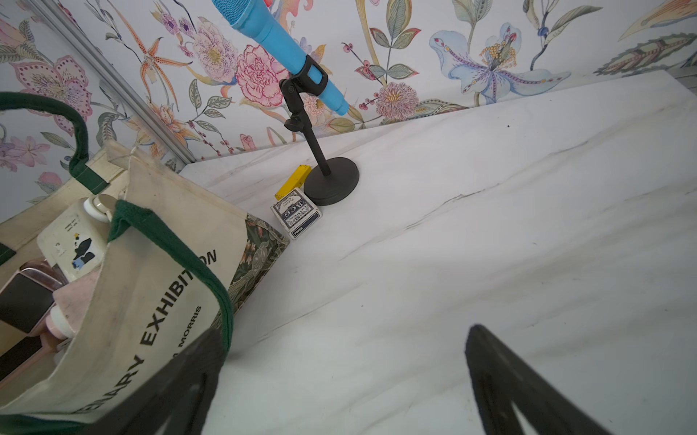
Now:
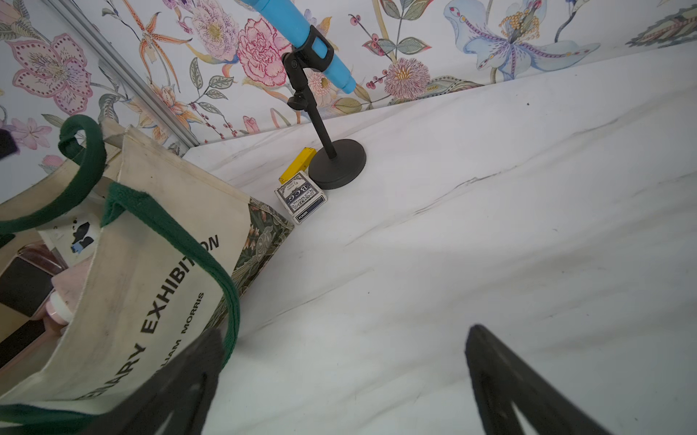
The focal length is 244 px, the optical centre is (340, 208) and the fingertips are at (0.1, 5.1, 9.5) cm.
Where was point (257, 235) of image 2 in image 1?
[253, 250]
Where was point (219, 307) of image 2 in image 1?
[215, 321]
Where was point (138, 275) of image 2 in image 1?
[140, 288]
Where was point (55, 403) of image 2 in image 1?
[54, 416]
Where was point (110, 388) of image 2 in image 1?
[108, 401]
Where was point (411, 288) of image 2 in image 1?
[403, 299]
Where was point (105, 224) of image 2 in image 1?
[112, 239]
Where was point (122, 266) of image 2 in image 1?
[125, 279]
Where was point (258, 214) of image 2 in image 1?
[254, 229]
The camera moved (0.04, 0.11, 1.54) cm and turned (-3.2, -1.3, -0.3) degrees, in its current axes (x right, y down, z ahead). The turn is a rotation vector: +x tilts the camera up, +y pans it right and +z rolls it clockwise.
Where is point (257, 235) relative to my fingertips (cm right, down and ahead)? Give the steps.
Match in image 1: (253, 250)
Lens distortion: small
Without the rotation = (253, 250) rotated by (3.2, 1.3, 0.3) degrees = (260, 235)
Disparity in x = 260 - 257 = 3 px, too small to triangulate
Depth ≈ 31.3 cm
Right of the camera ≈ -10.6 cm
Down from the camera ≈ 3.3 cm
Offset = (right, down, depth) - fingertips = (-10.6, 3.3, 31.3) - (0.1, 5.1, 9.5) = (-10.7, -1.8, 21.8) cm
Between the fingers? no
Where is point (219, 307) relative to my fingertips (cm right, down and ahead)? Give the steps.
Match in image 1: (215, 321)
Lens distortion: small
Without the rotation = (215, 321) rotated by (3.2, 1.3, 0.3) degrees = (224, 303)
Disparity in x = 224 - 219 = 5 px, too small to triangulate
Depth ≈ 25.4 cm
Right of the camera ≈ -12.6 cm
Down from the camera ≈ 9.6 cm
Offset = (right, down, depth) - fingertips = (-12.6, 9.6, 25.4) - (0.1, 5.1, 9.5) = (-12.7, 4.5, 15.9) cm
Between the fingers? no
